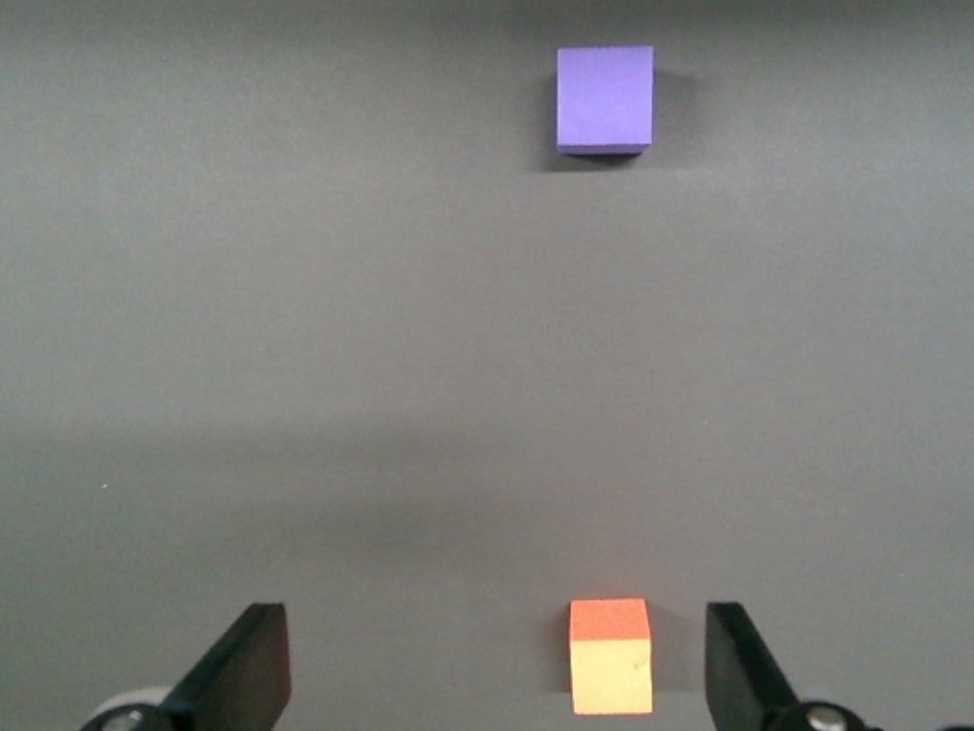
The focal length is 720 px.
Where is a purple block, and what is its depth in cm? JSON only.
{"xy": [604, 98], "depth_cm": 46.9}
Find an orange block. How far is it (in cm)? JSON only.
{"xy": [610, 656], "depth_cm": 54.2}
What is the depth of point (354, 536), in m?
0.59
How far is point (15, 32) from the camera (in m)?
0.54
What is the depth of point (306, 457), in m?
0.58
